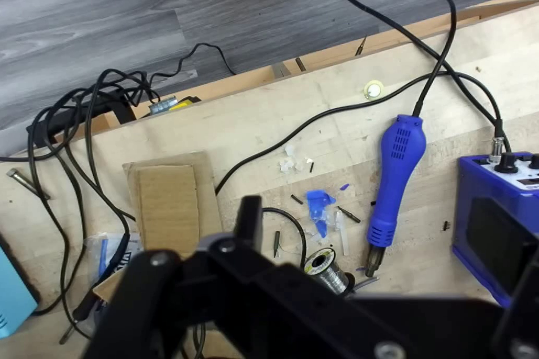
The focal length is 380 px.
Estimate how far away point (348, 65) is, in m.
0.486
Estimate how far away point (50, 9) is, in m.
1.274
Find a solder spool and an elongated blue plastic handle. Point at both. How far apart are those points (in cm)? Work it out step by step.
Solder spool: at (321, 268), depth ≈ 52.4 cm
Elongated blue plastic handle: at (403, 142), depth ≈ 48.2 cm
Difference across the image ≈ 19.6 cm
Depth difference = 52.4 − 48.2 = 4.2 cm
Total distance = √(difference across the image² + depth difference²) = √(19.6² + 4.2²) = 20.0 cm
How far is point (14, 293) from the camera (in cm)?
51.1
